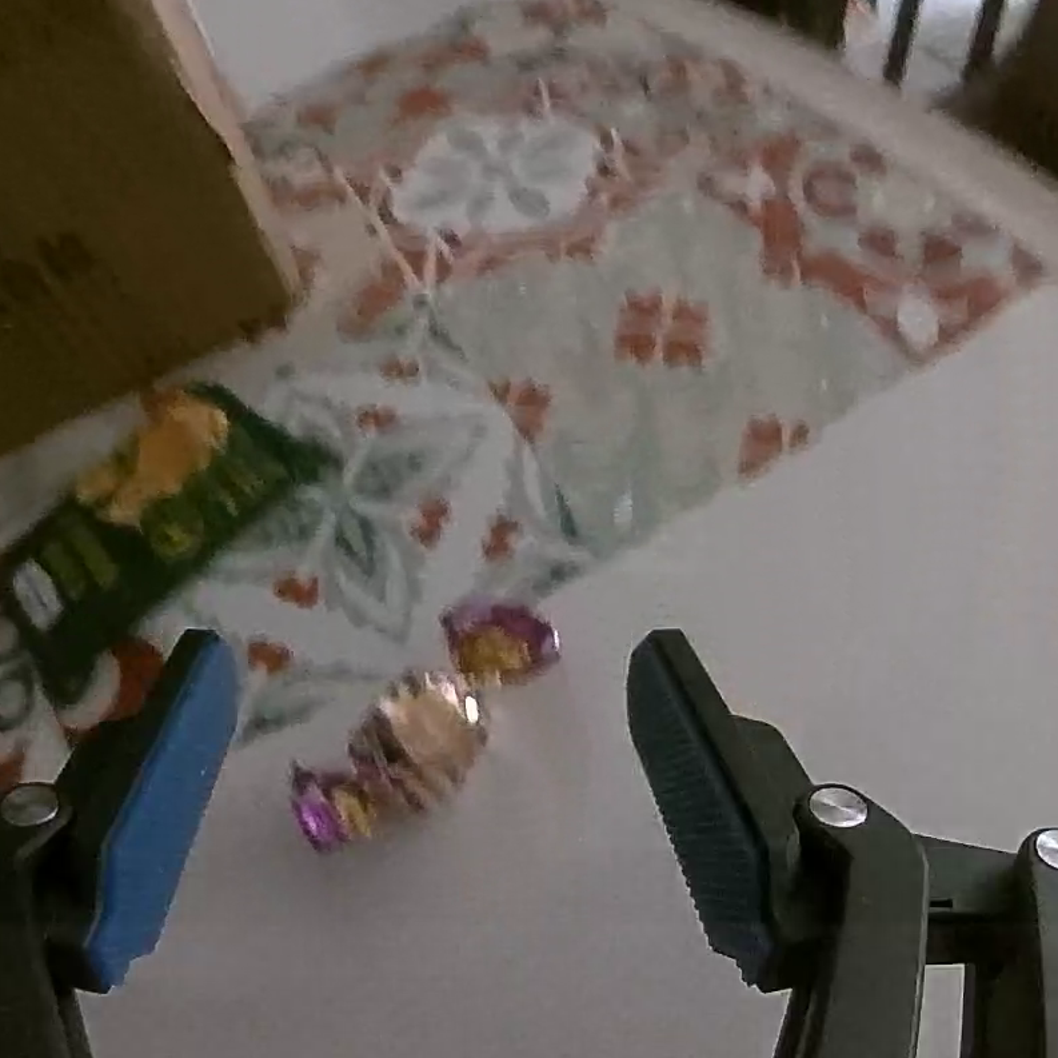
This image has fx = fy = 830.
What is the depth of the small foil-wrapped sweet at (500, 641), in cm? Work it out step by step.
Real size ~ 1.6 cm
Edges: (500, 601), (500, 683)
Size in the image = 683 - 601 = 82 px
Depth = focal length * real size / size in the image = 830 * 1.6 / 82 = 16.2 cm
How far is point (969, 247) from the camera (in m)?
0.19
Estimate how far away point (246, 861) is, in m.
0.14
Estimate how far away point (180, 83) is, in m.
0.18
